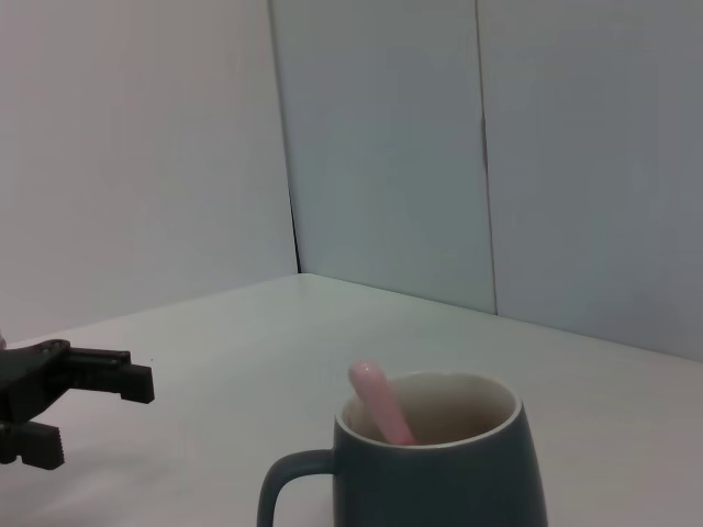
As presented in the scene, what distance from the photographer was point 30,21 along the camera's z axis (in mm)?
747

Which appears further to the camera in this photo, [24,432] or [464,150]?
[464,150]

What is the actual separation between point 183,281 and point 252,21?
1.192 ft

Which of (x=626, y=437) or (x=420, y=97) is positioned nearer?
(x=626, y=437)

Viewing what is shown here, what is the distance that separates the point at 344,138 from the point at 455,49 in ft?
0.729

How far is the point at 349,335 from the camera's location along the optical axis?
67.8 centimetres

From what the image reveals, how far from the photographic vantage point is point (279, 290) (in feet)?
2.965

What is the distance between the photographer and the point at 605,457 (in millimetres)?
394

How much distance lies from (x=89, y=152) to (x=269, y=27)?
30.0 centimetres

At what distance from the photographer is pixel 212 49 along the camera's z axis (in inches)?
34.52

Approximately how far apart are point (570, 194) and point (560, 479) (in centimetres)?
27.8

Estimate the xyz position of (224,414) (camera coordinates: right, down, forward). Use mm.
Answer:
(-104, 116, 516)

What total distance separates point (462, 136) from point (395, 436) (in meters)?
0.445

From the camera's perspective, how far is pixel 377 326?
0.697 metres

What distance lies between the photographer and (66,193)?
796mm

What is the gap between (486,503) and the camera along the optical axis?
0.825ft

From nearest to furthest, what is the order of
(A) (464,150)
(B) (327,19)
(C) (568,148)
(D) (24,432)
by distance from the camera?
(D) (24,432) < (C) (568,148) < (A) (464,150) < (B) (327,19)

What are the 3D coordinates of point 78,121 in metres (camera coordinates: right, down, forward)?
(-0.331, -0.170, 0.792)

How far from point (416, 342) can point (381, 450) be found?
38.4cm

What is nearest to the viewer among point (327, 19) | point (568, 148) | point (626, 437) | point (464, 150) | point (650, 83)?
point (626, 437)

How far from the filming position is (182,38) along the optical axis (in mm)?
852

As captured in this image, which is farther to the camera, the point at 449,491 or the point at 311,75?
the point at 311,75

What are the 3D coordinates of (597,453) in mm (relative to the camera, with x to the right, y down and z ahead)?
(142, 113, 400)
